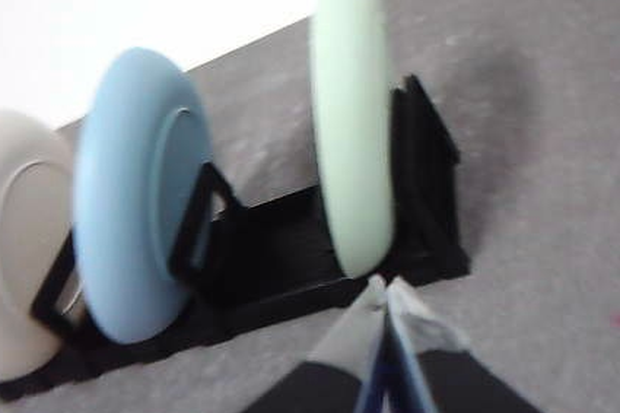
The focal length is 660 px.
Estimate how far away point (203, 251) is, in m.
0.483
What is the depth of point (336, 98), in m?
0.309
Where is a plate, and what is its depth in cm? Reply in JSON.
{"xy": [145, 146], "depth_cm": 38.2}
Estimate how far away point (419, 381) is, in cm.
9.1
